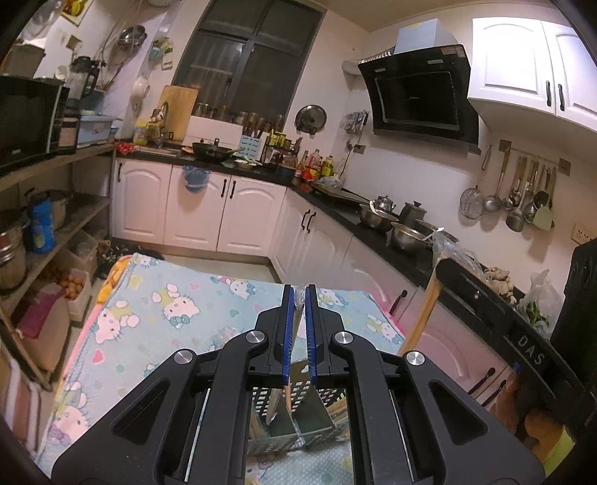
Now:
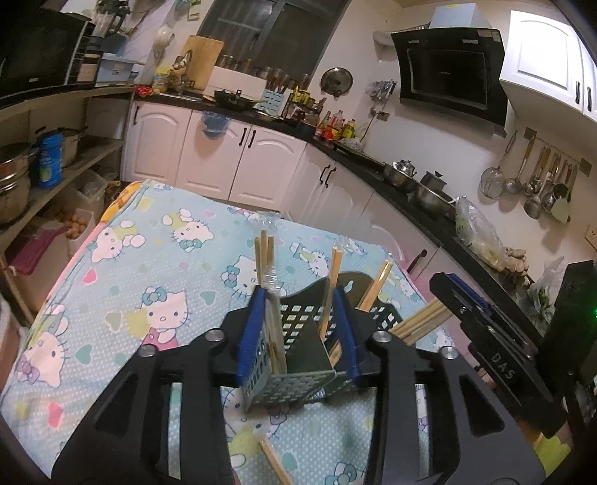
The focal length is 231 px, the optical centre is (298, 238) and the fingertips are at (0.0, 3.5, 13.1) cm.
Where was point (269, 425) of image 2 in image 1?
[258, 470]
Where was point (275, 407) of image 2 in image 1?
[263, 456]
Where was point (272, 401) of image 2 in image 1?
[259, 451]
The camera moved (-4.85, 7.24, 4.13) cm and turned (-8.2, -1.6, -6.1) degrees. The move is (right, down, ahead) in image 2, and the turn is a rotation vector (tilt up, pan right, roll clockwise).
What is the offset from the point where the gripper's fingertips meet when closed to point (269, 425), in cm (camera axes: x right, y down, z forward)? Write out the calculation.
Match in image 1: (258, 470)
Lens distortion: too large to triangulate
Depth ≈ 19.0 cm
Right of the camera ≈ -3.1 cm
Down from the camera ≈ 20.8 cm
From the fingertips = (right, down, depth) − fingertips = (-3.1, 20.8, 19.0) − (0.0, 3.5, 13.1) = (-3.1, 17.3, 5.9) cm
Between the fingers? no
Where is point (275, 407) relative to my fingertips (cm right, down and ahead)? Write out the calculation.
Match in image 1: (263, 456)
Lens distortion: too large to triangulate
Depth ≈ 21.2 cm
Right of the camera ≈ -2.6 cm
Down from the camera ≈ 19.6 cm
From the fingertips = (right, down, depth) − fingertips = (-2.6, 19.6, 21.2) − (0.0, 3.5, 13.1) = (-2.6, 16.1, 8.1) cm
Between the fingers? no
